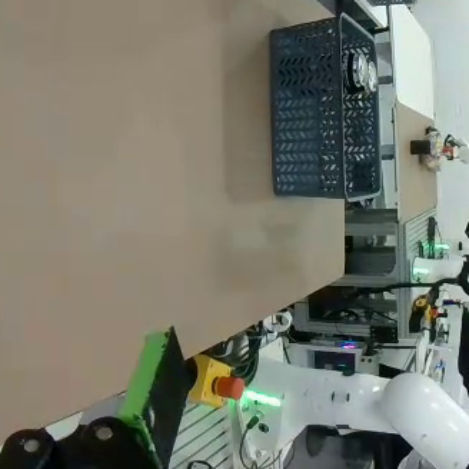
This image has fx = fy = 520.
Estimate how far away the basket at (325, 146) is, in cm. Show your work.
Physical size ≈ 27.9 cm
Edges: (323, 21), (327, 196)
Apparent size = sqrt((327 - 323)^2 + (196 - 21)^2) = 175 px
Distance = focal length * physical size / apparent size = 520 * 27.9 / 175 = 82.9 cm
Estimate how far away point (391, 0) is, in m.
1.504
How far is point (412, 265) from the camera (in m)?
2.949
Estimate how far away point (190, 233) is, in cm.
62.8
